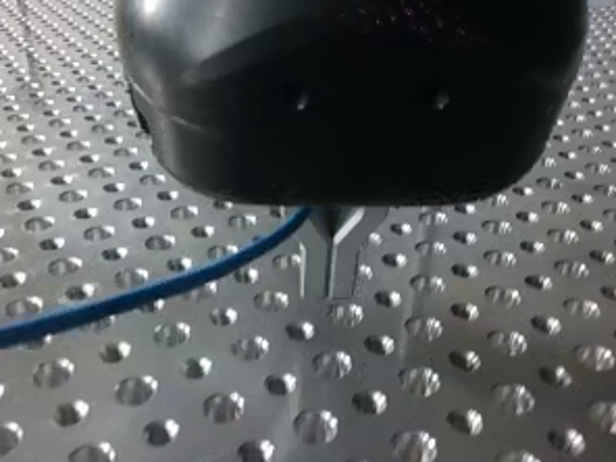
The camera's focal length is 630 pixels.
1. Ranking the spot at pixel (390, 321) and the spot at pixel (602, 456) by distance from the camera, which comes out farther? Use a full sentence.
Checking the spot at pixel (390, 321) against the spot at pixel (602, 456), the farther from the camera turns out to be the spot at pixel (390, 321).
2. Tell which is farther away: the spot at pixel (57, 296) or the spot at pixel (88, 40). Use a full sentence.
Ranking the spot at pixel (57, 296) and the spot at pixel (88, 40) by depth, the farther comes out as the spot at pixel (88, 40).
3. Which of the spot at pixel (506, 363) or the spot at pixel (438, 448) is the shorter distance from the camera? Use a full sentence.
From the camera's viewpoint, the closer of the spot at pixel (506, 363) and the spot at pixel (438, 448) is the spot at pixel (438, 448).
4. Checking: how far is the spot at pixel (354, 294) from my camera right now (centimeters)? Use a full sentence.
The spot at pixel (354, 294) lies at roughly 17.1 cm from the camera.
5. What's the distance between the spot at pixel (602, 456) and the spot at pixel (88, 40) (centimeters)? Use a full sentence.
Going straight from the spot at pixel (602, 456) to the spot at pixel (88, 40) covers 37.0 cm.
6. Measure the straight-line distance from the spot at pixel (506, 363) to the spot at pixel (57, 296). Answer in centimeters. Use a full sentence.
Measured in 3D, the distance from the spot at pixel (506, 363) to the spot at pixel (57, 296) is 11.4 cm.
